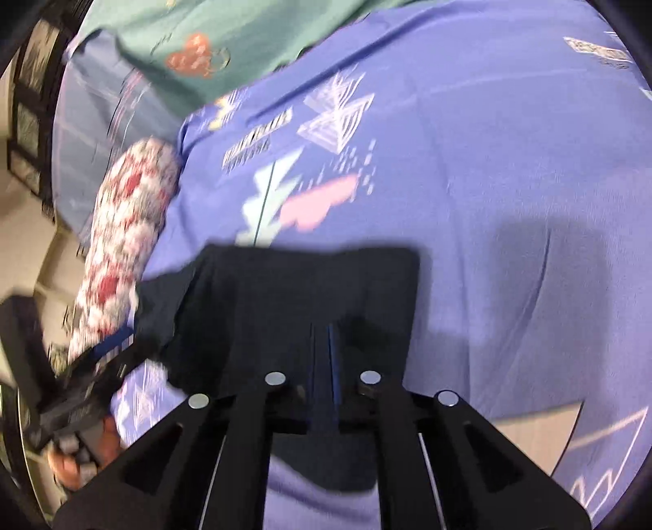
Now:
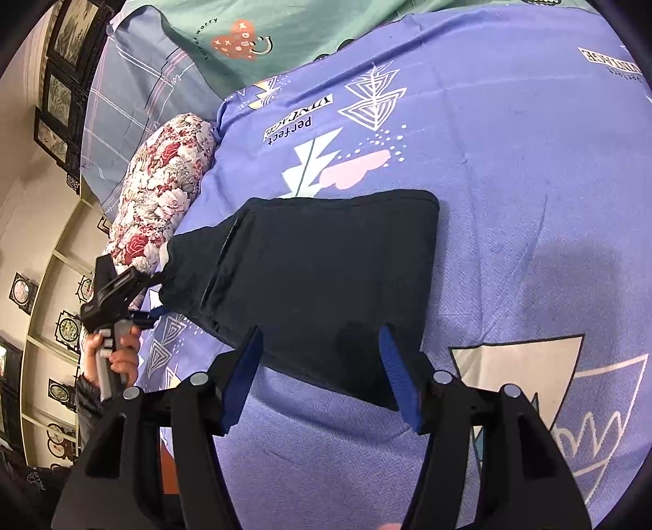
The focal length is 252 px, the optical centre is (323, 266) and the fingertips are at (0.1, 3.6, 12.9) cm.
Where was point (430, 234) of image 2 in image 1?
[408, 294]
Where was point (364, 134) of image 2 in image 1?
[327, 158]
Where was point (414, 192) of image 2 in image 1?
[387, 245]
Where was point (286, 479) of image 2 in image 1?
out of view
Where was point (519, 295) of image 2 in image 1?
[514, 365]
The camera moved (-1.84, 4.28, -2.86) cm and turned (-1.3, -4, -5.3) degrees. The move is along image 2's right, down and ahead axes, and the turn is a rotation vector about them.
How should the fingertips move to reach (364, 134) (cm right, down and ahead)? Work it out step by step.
Same point in image 1: (327, 158)
Lens distortion: too large to triangulate
Depth: about 28.4 cm
Right of the camera: about 5.2 cm
Down from the camera: about -16.6 cm
Offset = (right, down, depth) - fingertips = (5.2, -16.6, 28.4) - (0.1, 3.6, 12.9) = (5.1, -20.2, 15.5) cm
Between the fingers? no
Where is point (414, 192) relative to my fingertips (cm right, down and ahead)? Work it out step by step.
Same point in image 1: (387, 245)
Lens distortion: too large to triangulate
Depth: about 17.6 cm
Right of the camera: about 6.9 cm
Down from the camera: about -5.6 cm
Offset = (right, down, depth) - fingertips = (6.9, -5.6, 17.6) - (0.1, 3.6, 12.9) = (6.8, -9.2, 4.7) cm
Between the fingers? no
